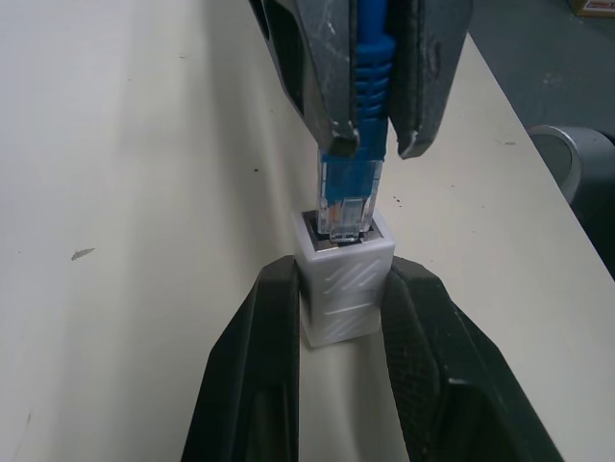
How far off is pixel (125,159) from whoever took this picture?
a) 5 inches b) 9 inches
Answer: a
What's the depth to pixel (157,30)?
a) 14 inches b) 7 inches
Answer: b
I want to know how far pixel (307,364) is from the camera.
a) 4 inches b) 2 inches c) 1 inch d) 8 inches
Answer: a
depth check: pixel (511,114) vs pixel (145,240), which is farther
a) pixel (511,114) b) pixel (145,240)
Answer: a
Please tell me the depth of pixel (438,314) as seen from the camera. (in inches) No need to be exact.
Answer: 3 inches
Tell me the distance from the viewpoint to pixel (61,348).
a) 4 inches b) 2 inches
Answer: a
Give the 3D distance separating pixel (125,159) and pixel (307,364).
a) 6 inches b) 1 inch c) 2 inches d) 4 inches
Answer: d
